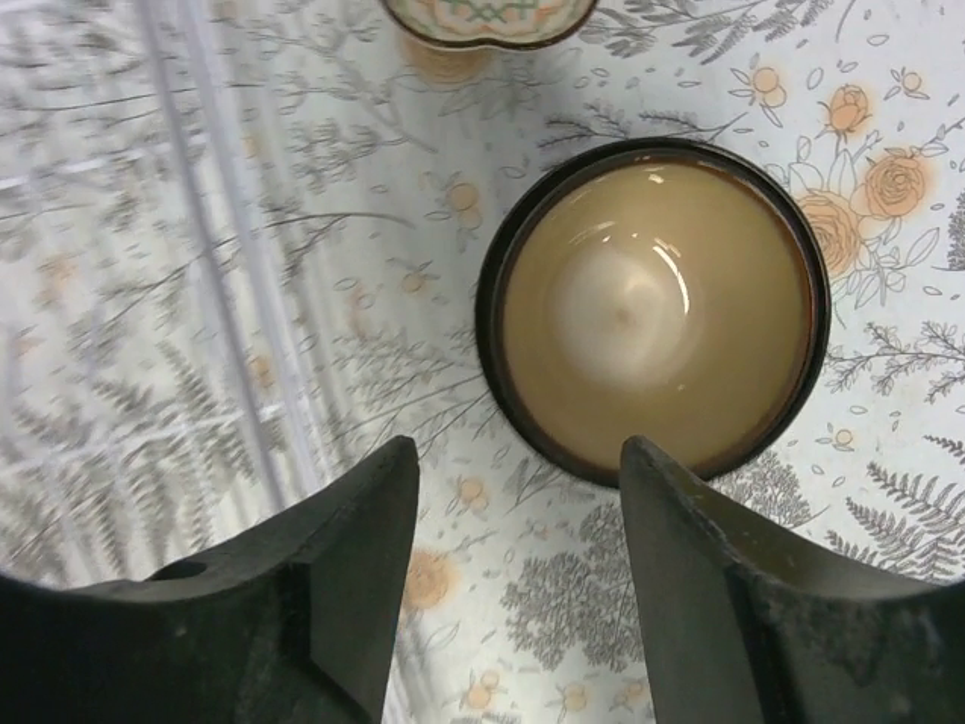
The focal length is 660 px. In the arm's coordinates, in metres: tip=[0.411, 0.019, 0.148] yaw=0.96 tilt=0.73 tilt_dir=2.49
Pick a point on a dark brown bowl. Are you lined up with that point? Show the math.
Dark brown bowl: pixel (633, 152)
Spot straight below the gripper: (513, 391)
Offset right in the picture ≈ 0.040 m
Offset up in the picture ≈ 0.078 m
Picture right, in the arm's axes = (cos(yaw), sin(yaw)) = (cos(0.96), sin(0.96)) = (0.574, 0.819)
Picture up, in the arm's axes = (-sin(yaw), cos(yaw)) = (-0.819, 0.574)
Move = offset right × picture right + offset up × picture up = 0.040 × (0.574, 0.819) + 0.078 × (-0.819, 0.574) = (-0.041, 0.078) m
Target = tip + move = (0.411, 0.019) + (-0.041, 0.078) = (0.370, 0.097) m
Distance to move = √((-0.041)² + 0.078²) = 0.088 m
Lined up (within 0.02 m)? 0.088 ≥ 0.02, so no
